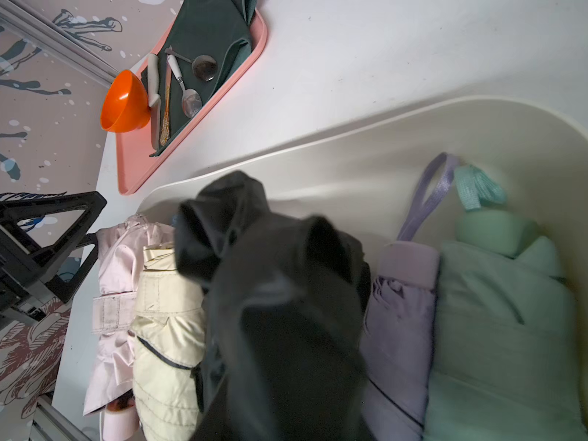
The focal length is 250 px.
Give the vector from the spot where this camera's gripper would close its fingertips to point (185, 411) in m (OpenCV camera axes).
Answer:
(-0.070, 0.074, 0.072)

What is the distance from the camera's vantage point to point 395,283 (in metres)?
0.16

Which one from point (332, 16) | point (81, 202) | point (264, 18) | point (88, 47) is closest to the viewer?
point (81, 202)

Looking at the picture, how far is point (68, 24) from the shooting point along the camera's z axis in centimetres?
53.0

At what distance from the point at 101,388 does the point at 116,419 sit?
26 mm

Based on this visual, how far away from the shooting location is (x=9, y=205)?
16.5 centimetres

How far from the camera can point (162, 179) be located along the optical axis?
0.41 m

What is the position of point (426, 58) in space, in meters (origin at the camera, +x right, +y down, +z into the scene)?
(0.116, -0.133, 0.224)

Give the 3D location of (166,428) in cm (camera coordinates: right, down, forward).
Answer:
(-9.0, 13.6, 16.9)

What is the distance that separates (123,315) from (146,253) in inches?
2.48

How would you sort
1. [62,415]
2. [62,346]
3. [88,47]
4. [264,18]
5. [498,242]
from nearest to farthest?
[498,242] < [264,18] < [62,415] < [62,346] < [88,47]

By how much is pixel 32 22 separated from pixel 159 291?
74.0 centimetres

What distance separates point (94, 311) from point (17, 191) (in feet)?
1.68

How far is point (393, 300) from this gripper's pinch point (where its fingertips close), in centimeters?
8.7

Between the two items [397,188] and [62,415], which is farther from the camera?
[62,415]

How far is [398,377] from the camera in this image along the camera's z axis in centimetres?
13.2

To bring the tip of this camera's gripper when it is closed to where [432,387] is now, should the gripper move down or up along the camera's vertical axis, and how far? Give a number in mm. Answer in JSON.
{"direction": "down", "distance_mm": 30}

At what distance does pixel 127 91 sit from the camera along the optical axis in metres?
0.45

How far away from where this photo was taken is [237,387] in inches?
2.04

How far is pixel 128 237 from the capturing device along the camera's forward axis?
0.21 m

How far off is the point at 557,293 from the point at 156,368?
0.777 ft

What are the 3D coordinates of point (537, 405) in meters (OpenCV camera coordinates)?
(0.105, 0.075, 0.115)

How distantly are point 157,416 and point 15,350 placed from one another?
557 millimetres

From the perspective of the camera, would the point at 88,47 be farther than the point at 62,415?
Yes

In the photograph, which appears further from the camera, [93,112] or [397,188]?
[93,112]

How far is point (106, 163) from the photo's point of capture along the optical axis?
0.54 metres

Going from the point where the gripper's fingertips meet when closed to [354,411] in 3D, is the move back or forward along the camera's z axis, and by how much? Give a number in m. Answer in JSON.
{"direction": "back", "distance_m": 0.042}
